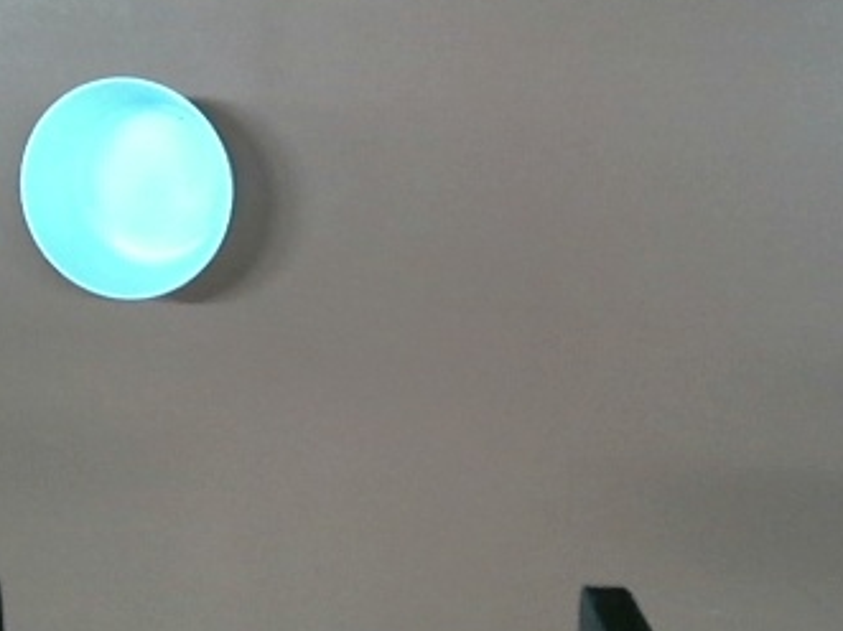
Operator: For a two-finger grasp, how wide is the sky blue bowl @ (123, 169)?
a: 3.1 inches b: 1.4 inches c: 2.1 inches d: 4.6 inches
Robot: d: 4.6 inches
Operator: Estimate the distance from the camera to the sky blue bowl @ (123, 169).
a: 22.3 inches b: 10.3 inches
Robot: a: 22.3 inches
